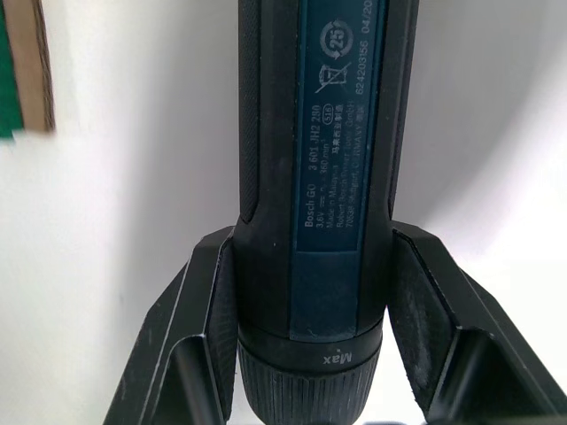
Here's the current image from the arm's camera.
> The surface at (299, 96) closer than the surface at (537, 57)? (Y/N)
Y.
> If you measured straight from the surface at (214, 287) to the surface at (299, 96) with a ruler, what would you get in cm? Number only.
3.9
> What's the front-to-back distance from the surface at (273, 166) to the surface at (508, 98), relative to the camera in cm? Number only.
3.0
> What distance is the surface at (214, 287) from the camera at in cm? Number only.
6.7
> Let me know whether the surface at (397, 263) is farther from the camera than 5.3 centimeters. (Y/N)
Y.
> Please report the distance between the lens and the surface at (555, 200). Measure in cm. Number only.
10.4
